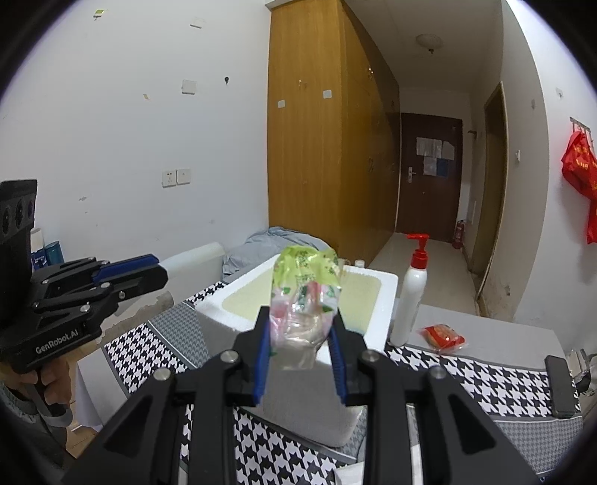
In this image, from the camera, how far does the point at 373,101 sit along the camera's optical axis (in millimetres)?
1645

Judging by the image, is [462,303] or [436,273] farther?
[436,273]

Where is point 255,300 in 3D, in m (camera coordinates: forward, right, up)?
(0.271, -0.053, -0.057)

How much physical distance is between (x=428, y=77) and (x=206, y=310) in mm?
3731

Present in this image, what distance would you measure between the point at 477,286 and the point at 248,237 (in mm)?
2265

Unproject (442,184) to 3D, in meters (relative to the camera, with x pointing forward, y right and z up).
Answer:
(2.908, 2.217, 1.080)

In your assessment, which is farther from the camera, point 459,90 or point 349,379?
point 459,90

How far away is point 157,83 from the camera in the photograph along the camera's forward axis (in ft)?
2.364

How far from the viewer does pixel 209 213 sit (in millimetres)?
1246

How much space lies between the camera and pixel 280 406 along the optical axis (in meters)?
0.189

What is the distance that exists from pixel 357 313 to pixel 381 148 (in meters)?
2.232

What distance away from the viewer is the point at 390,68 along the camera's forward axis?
2.134 m

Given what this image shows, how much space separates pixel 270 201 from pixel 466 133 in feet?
10.468

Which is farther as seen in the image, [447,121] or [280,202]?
[447,121]

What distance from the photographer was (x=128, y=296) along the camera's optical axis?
0.116 m

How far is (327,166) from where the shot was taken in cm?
134.3

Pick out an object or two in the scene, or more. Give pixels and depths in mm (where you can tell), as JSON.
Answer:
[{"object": "crumpled green-and-clear plastic packet", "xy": [304, 294]}, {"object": "lotion pump bottle", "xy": [412, 294], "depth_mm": 315}]

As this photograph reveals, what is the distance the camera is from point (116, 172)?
0.727 meters
